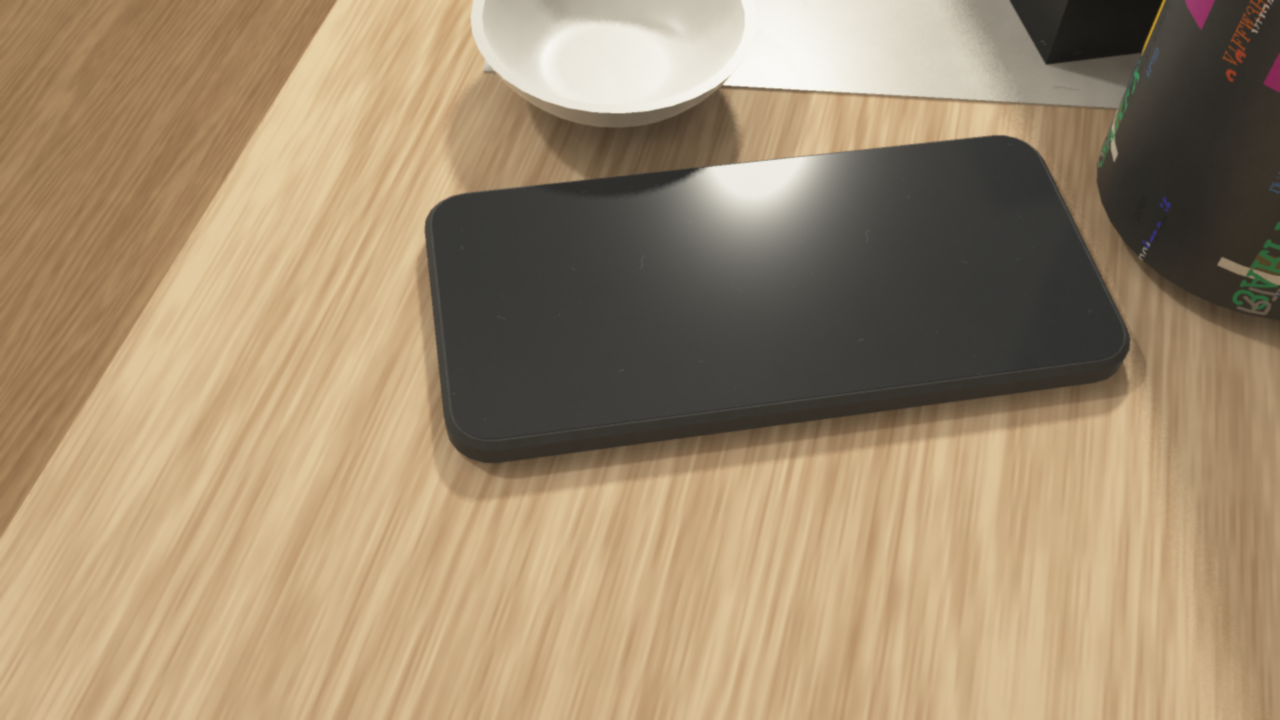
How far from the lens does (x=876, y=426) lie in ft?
0.983

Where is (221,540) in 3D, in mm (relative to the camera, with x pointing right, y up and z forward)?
(-88, -38, 279)

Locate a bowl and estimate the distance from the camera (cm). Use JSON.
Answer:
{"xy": [614, 54], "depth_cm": 36.6}

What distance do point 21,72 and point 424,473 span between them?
4.401ft

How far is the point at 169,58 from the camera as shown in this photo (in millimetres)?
1448

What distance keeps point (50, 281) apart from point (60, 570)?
1.085 m

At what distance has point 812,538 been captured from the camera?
28.2cm

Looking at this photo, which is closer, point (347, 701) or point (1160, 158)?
point (347, 701)

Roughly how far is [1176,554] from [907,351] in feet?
0.235

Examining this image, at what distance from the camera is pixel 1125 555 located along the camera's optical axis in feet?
0.924

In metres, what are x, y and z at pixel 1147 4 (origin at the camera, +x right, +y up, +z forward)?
(0.139, 0.098, 0.362)

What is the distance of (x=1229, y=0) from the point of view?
0.270 meters

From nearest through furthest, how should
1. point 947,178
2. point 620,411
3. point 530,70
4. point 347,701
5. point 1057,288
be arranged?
point 347,701, point 620,411, point 1057,288, point 947,178, point 530,70

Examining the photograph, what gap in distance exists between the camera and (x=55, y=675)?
260 mm

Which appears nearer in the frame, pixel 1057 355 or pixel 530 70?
pixel 1057 355

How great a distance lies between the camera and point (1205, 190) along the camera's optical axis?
0.296 metres

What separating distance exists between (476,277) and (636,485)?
65 millimetres

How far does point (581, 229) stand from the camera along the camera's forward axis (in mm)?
322
